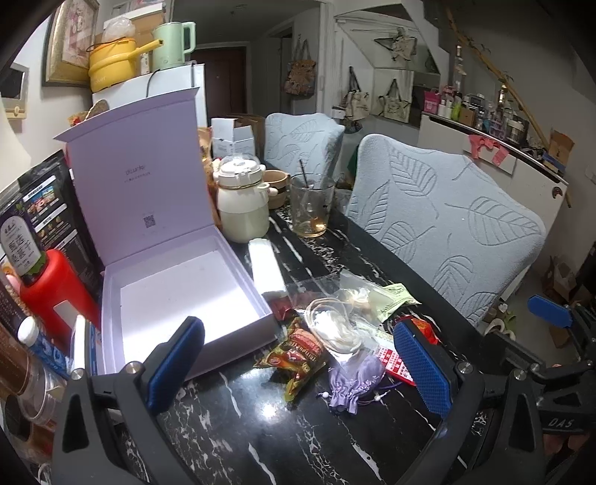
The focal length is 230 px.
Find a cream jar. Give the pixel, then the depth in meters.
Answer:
(242, 205), 0.376 meters

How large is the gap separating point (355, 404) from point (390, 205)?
407mm

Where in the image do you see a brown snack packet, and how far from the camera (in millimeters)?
[298, 354], 216 millimeters

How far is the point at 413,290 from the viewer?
1.163 feet

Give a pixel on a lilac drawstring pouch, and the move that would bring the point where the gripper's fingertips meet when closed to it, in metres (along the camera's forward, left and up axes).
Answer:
[354,377], offset (0.078, -0.060, -0.096)

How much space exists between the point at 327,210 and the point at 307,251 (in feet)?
0.284

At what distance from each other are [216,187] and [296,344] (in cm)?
30.1

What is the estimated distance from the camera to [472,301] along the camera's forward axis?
31.9 centimetres

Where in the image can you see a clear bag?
[335, 328]

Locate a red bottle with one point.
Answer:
[52, 287]

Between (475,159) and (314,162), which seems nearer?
(314,162)

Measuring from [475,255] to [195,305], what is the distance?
0.482 metres

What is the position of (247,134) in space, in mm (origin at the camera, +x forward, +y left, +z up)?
(743, 182, 429)

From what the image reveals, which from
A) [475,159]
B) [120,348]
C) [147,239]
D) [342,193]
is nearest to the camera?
[120,348]

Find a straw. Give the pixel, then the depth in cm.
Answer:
(303, 174), 44.3 cm

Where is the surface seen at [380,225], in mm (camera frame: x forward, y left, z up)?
(496, -191, 62)

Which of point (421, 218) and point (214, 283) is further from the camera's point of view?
point (421, 218)

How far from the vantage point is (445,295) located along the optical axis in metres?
0.370

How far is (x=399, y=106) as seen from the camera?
1.924 m

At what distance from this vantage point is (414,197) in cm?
42.7

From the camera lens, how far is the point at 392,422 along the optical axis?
7.52 inches

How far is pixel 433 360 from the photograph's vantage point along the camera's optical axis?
2.78 inches

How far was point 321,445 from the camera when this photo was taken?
0.579 feet
